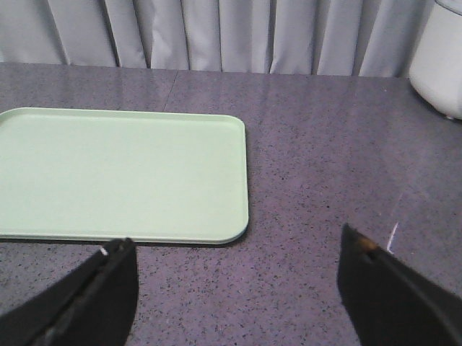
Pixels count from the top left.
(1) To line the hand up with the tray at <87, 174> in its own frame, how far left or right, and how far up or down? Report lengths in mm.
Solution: Left 183 mm and down 99 mm
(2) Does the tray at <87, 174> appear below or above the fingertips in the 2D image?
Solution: Above
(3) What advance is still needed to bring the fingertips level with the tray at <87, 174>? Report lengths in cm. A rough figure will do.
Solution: 32 cm
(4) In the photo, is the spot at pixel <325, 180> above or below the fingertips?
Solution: Above
